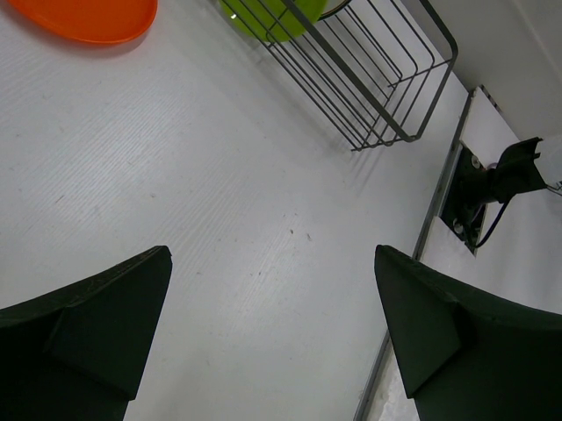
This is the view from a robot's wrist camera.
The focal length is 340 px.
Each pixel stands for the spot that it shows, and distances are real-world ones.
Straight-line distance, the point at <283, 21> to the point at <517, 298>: 69.6 cm.
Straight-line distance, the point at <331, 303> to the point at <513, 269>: 49.9 cm.
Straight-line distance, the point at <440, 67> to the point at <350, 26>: 25.6 cm.
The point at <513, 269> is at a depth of 71.7 cm.
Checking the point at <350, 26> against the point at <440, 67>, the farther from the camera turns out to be the point at <440, 67>.
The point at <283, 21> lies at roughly 42.0 cm from the camera.
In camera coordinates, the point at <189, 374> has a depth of 33.9 cm.
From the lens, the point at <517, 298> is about 70.3 cm away.
